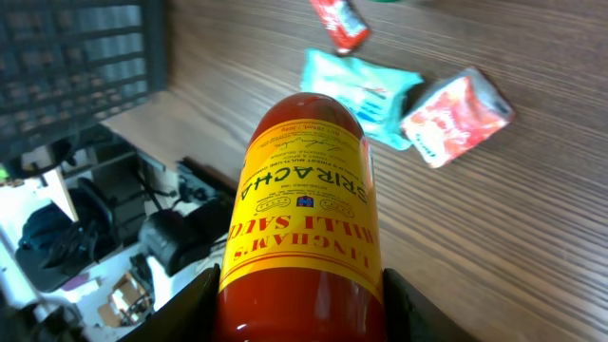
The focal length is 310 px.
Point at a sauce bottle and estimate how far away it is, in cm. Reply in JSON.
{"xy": [300, 280], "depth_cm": 7.2}
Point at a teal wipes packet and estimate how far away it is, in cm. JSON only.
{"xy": [368, 86], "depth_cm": 28.6}
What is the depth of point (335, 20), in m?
0.29
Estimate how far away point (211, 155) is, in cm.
53.6
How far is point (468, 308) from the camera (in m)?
0.35
